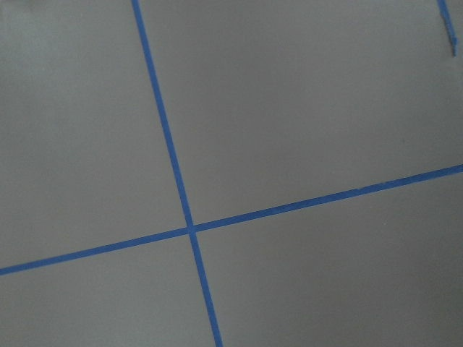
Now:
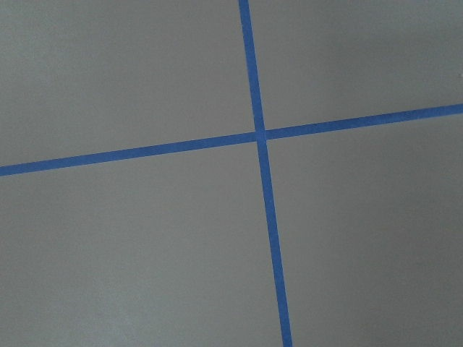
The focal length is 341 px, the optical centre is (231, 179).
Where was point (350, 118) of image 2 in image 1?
[257, 211]
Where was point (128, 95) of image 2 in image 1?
[92, 207]
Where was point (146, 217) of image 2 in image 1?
[113, 297]
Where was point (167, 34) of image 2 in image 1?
[117, 160]
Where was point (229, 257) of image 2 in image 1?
[177, 324]
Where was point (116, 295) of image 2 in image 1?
out of view
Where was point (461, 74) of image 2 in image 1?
[338, 170]
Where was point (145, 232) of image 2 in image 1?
[113, 309]
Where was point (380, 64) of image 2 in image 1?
[276, 168]
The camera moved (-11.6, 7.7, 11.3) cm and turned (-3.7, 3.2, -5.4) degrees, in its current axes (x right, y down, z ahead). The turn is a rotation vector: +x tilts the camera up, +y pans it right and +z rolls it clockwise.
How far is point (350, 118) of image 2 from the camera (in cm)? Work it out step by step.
Same point in image 1: (257, 211)
Lens distortion: small
Without the rotation = (257, 211) rotated by (3.7, -3.2, 5.4) degrees = (236, 190)
Shift in x = 236 − 350 = -114 px
Pixels from centre = 236 − 231 = 5 px
Depth = (focal length × move right − pixels from centre × move ahead) / shift = (341 × (-11.6) − 5 × 11.3) / (-114) = (-3955.6 − 56.5) / (-114) = -4012.1 / (-114) = 35.2 cm
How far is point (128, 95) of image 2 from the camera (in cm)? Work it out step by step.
Same point in image 1: (92, 207)
Lens distortion: small
Without the rotation = (92, 207) rotated by (3.7, -3.2, 5.4) degrees = (69, 171)
Shift in y = 171 − 95 = 76 px
Pixels from centre = 171 − 179 = -8 px
Depth = (focal length × move down − pixels from centre × move ahead) / shift = (341 × 7.7 − (-8) × 11.3) / 76 = (2625.7 − (-90.4)) / 76 = 2716.1 / 76 = 35.7 cm
